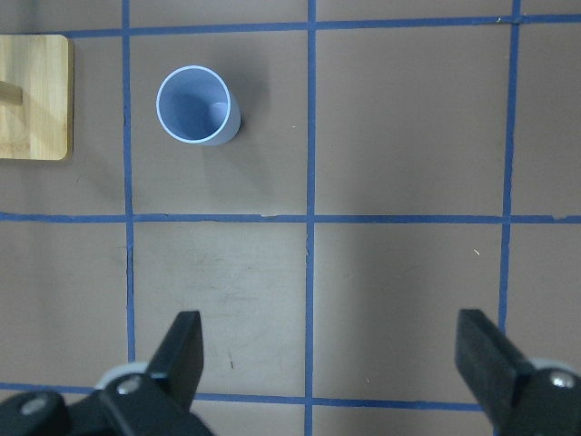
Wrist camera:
Tell me how far into the scene the spot at column 551, row 286 sits, measured from the camera.
Answer: about 20.4 in
Depth reading at the spot at column 513, row 217?
Answer: about 20.3 in
How far is the spot at column 43, row 341 from the spot at column 34, row 389?
Answer: about 2.8 in
